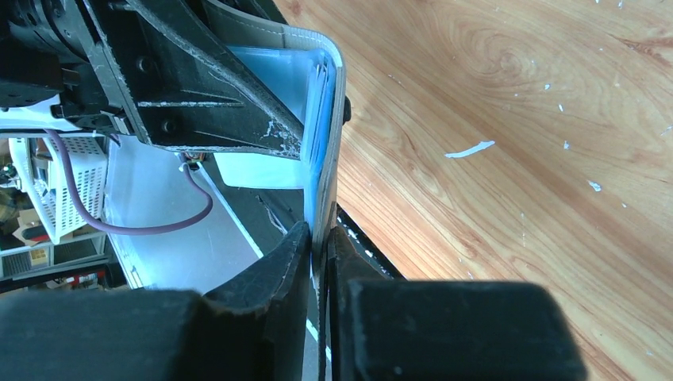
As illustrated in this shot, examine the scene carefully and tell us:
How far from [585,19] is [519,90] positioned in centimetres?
4.5

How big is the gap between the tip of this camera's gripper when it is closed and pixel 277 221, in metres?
0.229

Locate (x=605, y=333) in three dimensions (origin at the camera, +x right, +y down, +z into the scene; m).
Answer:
(0.153, 0.081, 0.189)

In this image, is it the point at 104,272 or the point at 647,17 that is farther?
the point at 104,272

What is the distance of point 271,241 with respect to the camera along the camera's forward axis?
0.381 m

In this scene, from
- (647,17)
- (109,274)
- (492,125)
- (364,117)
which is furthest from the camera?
(109,274)

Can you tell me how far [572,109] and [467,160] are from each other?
6.4cm

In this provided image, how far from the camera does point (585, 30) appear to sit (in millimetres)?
177

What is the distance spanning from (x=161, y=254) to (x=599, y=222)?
0.640 m

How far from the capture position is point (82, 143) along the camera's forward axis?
73.1 centimetres

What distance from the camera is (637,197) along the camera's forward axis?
172 millimetres

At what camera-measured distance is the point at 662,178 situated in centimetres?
16.5

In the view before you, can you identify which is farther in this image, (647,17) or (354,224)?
(354,224)

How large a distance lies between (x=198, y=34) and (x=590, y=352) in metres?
0.261

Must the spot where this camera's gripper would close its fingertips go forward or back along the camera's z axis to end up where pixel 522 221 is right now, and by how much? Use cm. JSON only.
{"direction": "forward", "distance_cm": 6.1}

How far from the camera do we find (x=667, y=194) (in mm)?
165

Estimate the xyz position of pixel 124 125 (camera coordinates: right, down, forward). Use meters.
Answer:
(-0.101, -0.030, 0.164)

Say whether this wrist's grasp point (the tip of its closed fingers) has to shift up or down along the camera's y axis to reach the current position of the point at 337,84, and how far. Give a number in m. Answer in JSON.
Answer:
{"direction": "up", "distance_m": 0.057}

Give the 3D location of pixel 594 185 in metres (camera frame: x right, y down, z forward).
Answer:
(0.142, -0.002, 0.183)

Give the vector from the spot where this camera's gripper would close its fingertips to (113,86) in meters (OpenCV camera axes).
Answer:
(-0.093, -0.064, 0.002)

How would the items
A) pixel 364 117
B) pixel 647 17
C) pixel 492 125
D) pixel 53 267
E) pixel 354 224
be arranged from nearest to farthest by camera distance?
pixel 647 17 → pixel 492 125 → pixel 364 117 → pixel 354 224 → pixel 53 267

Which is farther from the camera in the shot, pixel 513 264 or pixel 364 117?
pixel 364 117

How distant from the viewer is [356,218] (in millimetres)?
299

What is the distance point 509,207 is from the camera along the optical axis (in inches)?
8.43

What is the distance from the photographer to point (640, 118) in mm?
167

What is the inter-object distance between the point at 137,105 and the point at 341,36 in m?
0.187

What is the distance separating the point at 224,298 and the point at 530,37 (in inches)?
8.43
